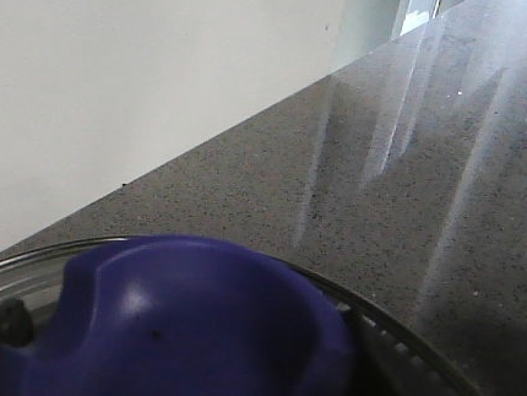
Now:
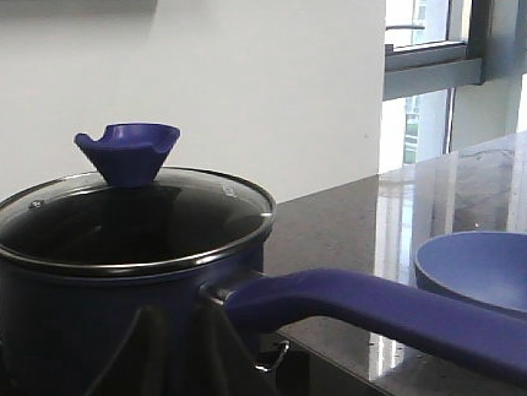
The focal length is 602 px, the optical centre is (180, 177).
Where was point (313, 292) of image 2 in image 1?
moved
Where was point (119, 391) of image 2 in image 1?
on the gripper
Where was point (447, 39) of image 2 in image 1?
out of view
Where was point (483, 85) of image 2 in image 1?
out of view
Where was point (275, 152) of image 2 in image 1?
[232, 61]
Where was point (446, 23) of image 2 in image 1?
out of view
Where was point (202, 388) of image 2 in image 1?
on the gripper
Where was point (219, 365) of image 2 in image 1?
on the gripper
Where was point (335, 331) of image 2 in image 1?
out of view
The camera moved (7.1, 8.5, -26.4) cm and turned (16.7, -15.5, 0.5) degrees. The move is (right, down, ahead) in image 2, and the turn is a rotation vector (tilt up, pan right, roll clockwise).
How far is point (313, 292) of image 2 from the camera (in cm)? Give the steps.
In image 1: it moved, so can't triangulate
Estimated depth ≈ 25.7 cm
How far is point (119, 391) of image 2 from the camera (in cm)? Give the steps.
In image 1: it moves with the camera, so can't triangulate
Estimated depth ≈ 8.1 cm
